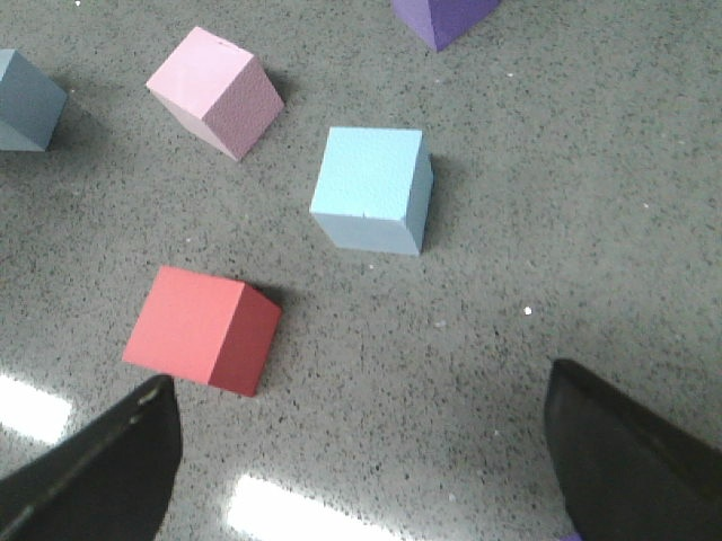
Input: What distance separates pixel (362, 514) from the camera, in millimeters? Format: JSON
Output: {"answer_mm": 322}
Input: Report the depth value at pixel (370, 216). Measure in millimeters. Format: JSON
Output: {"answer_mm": 320}
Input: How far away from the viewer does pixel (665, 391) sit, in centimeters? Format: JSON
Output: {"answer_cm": 30.7}
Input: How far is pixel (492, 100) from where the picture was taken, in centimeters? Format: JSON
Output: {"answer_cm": 40.0}
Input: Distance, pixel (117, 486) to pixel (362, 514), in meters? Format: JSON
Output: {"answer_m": 0.262}
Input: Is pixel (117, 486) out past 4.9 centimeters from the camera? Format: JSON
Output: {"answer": true}
